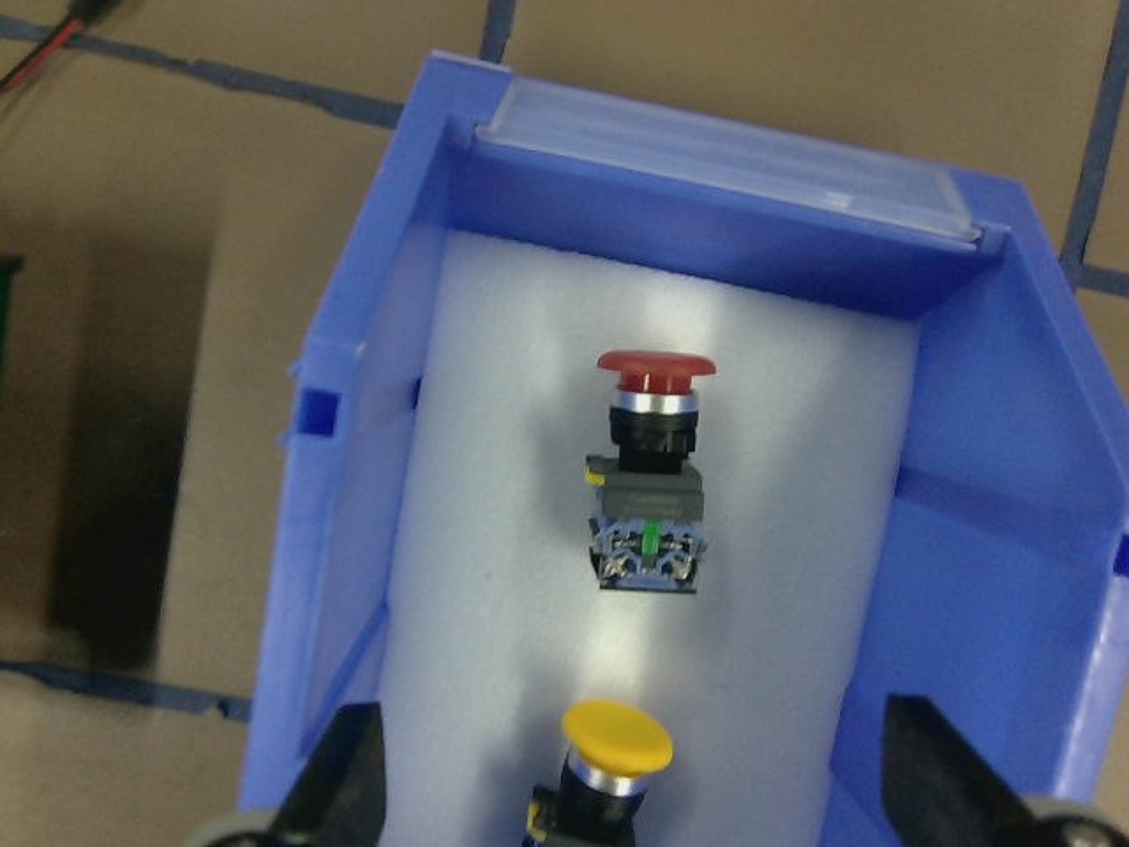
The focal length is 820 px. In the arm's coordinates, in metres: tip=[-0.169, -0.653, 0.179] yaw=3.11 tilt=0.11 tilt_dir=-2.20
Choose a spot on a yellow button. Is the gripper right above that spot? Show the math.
Yellow button: pixel (613, 736)
Going straight down, the gripper lands at: (579, 574)
Offset right in the picture ≈ 0.009 m
Offset up in the picture ≈ -0.050 m
Picture right, in the arm's axes = (cos(yaw), sin(yaw)) = (cos(3.11), sin(3.11)) = (-1.000, 0.032)
Picture up, in the arm's axes = (-sin(yaw), cos(yaw)) = (-0.032, -1.000)
Move = offset right · picture right + offset up · picture up = 0.009 · (-1.000, 0.032) + (-0.050) · (-0.032, -1.000) = (-0.007, 0.050) m
New position = tip + move = (-0.169, -0.653) + (-0.007, 0.050) = (-0.176, -0.603) m
Length of the move = √((-0.007)² + 0.050²) = 0.050 m
Lined up (within 0.02 m)? 0.050 ≥ 0.02, so no
